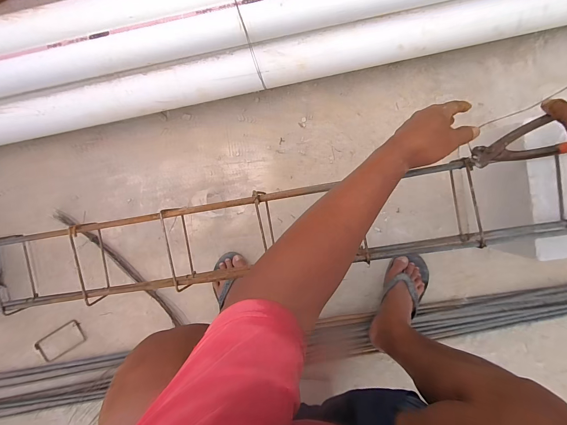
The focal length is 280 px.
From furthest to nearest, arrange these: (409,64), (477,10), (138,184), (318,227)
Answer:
(138,184) > (409,64) > (477,10) > (318,227)

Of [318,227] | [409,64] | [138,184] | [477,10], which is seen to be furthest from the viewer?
[138,184]

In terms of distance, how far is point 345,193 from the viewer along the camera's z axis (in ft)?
0.945

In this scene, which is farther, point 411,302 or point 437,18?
point 411,302

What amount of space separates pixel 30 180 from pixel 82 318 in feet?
1.395

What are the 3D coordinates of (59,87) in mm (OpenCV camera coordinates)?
(-490, -275, 608)

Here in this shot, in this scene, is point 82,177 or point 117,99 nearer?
point 117,99

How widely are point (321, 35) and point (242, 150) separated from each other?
12.39 inches

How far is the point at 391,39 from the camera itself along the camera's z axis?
1.891 feet

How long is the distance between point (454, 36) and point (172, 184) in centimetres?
73.5

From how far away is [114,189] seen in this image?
2.471ft

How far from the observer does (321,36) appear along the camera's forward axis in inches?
22.14

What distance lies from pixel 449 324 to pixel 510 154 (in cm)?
52.1

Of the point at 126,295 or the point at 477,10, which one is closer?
the point at 477,10

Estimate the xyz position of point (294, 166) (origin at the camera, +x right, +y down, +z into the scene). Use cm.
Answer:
(2.9, -11.8, 71.9)

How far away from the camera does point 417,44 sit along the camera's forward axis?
0.584 meters

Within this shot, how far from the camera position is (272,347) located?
7.85 inches

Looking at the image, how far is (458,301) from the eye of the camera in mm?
713

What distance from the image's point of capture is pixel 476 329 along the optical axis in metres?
0.723

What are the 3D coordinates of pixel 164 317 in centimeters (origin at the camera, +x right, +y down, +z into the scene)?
(-33.0, 29.1, 77.1)

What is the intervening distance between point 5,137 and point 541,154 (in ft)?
3.830

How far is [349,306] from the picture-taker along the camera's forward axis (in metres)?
0.742

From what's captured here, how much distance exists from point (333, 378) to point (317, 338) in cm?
10.9
